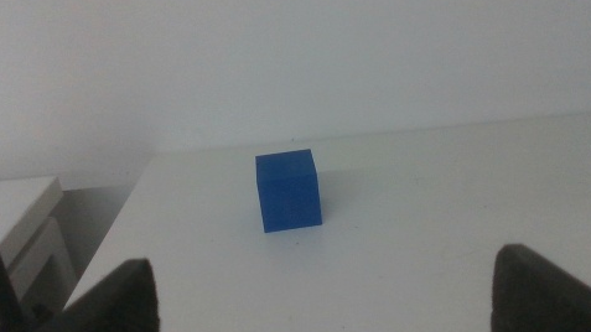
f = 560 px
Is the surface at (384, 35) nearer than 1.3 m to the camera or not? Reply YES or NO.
YES

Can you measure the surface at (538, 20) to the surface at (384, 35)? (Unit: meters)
0.165 m

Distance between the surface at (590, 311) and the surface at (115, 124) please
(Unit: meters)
0.636 m

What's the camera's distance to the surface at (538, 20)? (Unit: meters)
0.598 m

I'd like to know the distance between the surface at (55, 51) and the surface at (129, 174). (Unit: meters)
0.165 m

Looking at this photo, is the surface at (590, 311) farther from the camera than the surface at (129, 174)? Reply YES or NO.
NO

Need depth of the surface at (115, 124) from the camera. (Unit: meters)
0.664 m

